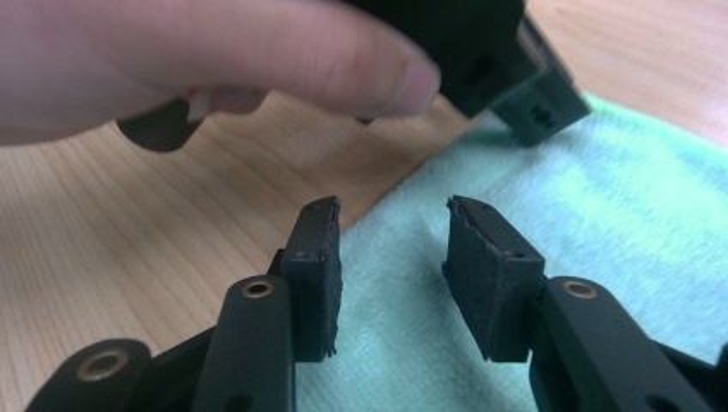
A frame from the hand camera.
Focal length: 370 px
1. Between the folded green cloth at (550, 224) and pixel (62, 311), which is further from where the shot was taken? Reply in plain English.
Of pixel (62, 311) and the folded green cloth at (550, 224), the one with the larger depth is pixel (62, 311).
2. I'd like the distance from the camera to pixel (582, 212). Reply in plain English.
The distance between the camera and pixel (582, 212) comes out to 10.6 cm.
3. How far away does pixel (459, 375) sit from the point where this was shot? Reply in plain English.
The camera depth at pixel (459, 375) is 8.5 cm.
4. What's the distance from my viewpoint to pixel (644, 148)? Reply in plain English.
The range from the camera to pixel (644, 148) is 13.2 cm.
5. Please verify whether the lens is less than 6 cm from pixel (620, 136).
Nope.
6. How far away does pixel (229, 227) sit from the point where this was shot? Reply in plain English.
The distance between the lens and pixel (229, 227) is 14.1 cm.
7. how far away is pixel (546, 138) from the camera in this shot
Reply in plain English.
Pixel (546, 138) sits 13.5 cm from the camera.
8. Please estimate how far pixel (644, 148) lies from the folded green cloth at (550, 224). Reply in plain English.
Straight-line distance, pixel (644, 148) to the folded green cloth at (550, 224): 6.1 cm.
